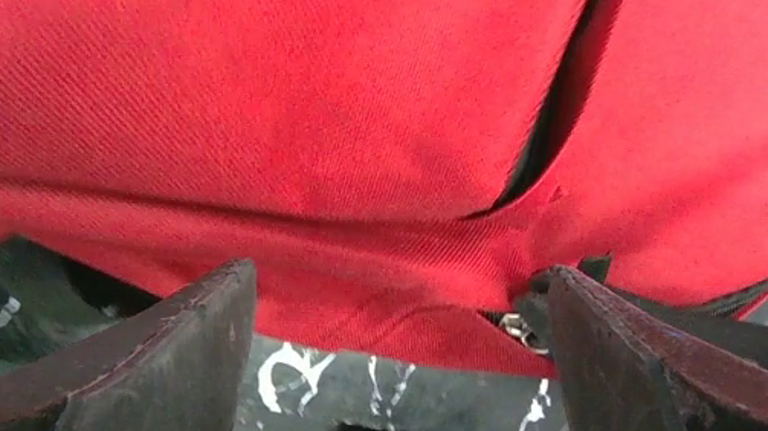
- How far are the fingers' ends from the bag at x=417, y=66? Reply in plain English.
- From the fingertips, the distance to the bag comes to 4.9 cm.
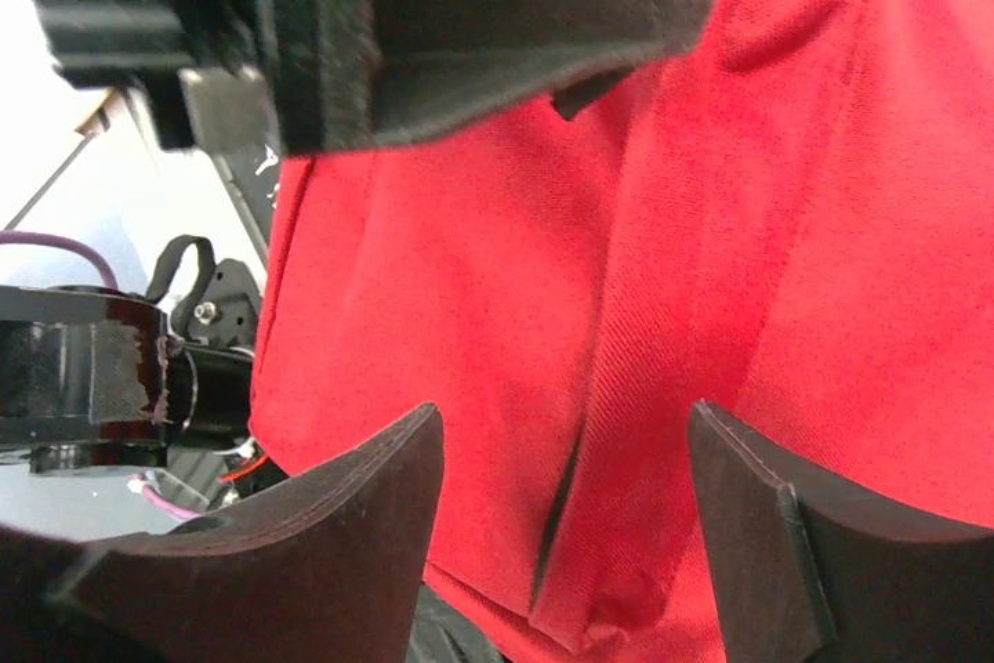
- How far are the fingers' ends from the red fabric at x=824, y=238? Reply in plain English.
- From the fingertips, the distance to the red fabric comes to 9.7 cm.
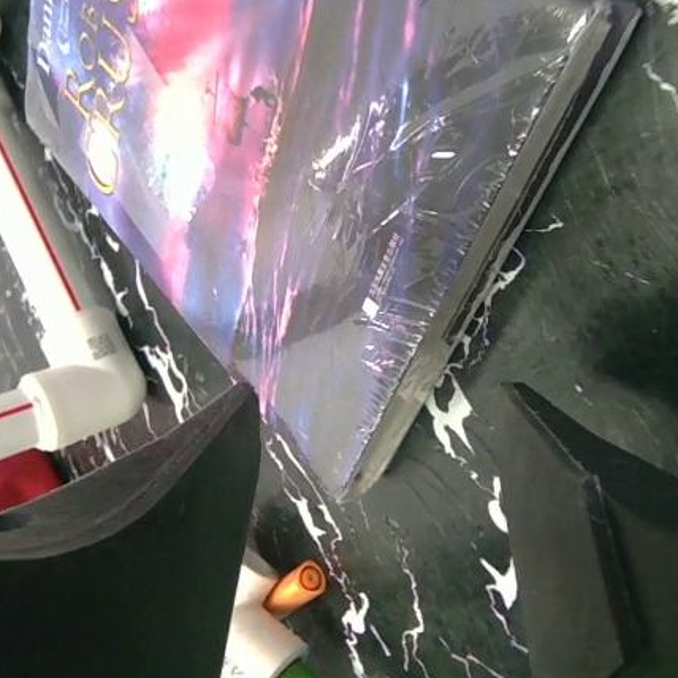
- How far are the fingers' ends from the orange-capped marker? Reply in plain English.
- From the fingertips, the distance to the orange-capped marker comes to 13.1 cm.
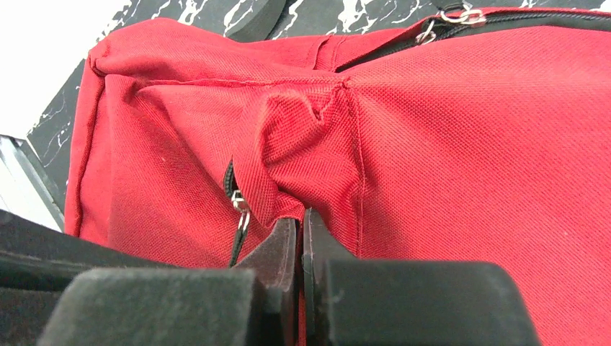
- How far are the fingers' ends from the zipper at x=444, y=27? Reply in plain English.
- From the fingertips, the distance to the zipper at x=444, y=27 comes to 11.8 cm.
